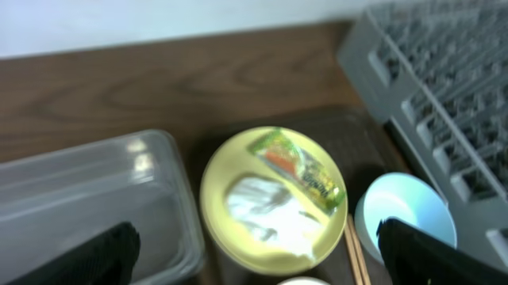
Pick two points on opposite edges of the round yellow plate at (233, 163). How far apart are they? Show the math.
Physical size ≈ 18.4 cm
Opposite edges: (213, 155), (321, 260)
Apparent size = √((321 - 213)² + (260 - 155)²) = 151 px
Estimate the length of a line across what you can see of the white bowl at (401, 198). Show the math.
Physical size ≈ 11.6 cm
Opposite edges: (354, 224), (445, 205)
Apparent size = √((445 - 354)² + (224 - 205)²) = 93 px
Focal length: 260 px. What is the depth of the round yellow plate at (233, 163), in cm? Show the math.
Distance from the camera = focal length × physical size / apparent size = 260 × 18.4 / 151 = 31.7 cm
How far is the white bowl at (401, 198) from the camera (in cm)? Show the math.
Distance from the camera = focal length × physical size / apparent size = 260 × 11.6 / 93 = 32.4 cm
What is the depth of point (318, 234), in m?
0.329
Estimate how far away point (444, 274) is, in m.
0.064
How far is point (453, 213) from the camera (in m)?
0.339
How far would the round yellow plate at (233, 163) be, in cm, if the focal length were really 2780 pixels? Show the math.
Distance from the camera = focal length × physical size / apparent size = 2780 × 18.4 / 151 = 338.8 cm
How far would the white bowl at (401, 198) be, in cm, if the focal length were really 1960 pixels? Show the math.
Distance from the camera = focal length × physical size / apparent size = 1960 × 11.6 / 93 = 244.5 cm
